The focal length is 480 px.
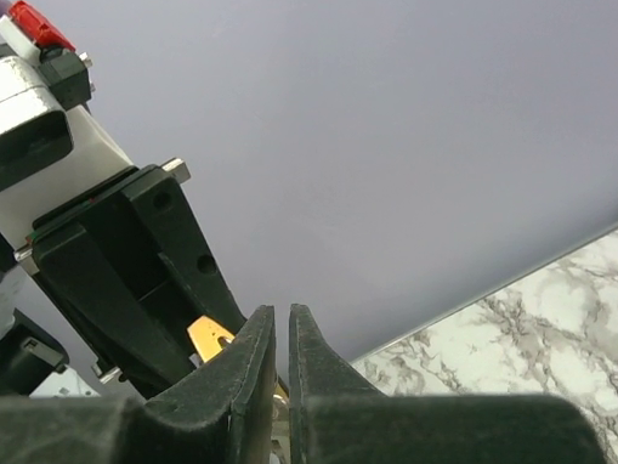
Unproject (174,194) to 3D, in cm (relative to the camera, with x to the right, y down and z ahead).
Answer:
(-5.6, -1.5, 19.6)

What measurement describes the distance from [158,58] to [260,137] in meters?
0.156

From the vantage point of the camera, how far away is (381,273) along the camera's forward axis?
2.483ft

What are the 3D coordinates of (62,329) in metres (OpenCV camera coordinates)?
(-0.359, 0.142, 0.679)

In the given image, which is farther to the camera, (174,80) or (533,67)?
(533,67)

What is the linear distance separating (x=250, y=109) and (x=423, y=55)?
246 mm

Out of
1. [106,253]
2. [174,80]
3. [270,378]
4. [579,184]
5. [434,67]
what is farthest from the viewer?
[579,184]

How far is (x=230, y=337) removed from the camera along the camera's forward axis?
179mm

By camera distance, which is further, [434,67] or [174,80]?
[434,67]

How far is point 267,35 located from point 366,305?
1.393 ft

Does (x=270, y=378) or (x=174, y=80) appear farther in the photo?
(x=174, y=80)

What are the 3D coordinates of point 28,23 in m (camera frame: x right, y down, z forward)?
(-0.099, -0.074, 0.169)

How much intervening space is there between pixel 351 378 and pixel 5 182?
0.142 meters

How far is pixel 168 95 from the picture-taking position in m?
0.593

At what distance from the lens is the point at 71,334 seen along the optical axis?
0.684 metres

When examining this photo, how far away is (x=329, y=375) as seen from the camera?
0.288 ft

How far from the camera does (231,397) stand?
7.8 cm

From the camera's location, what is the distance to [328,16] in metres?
0.610

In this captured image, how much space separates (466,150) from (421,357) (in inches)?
12.45

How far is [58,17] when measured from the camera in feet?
1.764

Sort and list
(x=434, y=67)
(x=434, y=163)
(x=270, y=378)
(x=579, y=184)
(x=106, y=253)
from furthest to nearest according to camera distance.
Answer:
(x=579, y=184), (x=434, y=163), (x=434, y=67), (x=106, y=253), (x=270, y=378)

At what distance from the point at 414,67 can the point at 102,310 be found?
0.584m

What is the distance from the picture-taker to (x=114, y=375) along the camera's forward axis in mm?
225
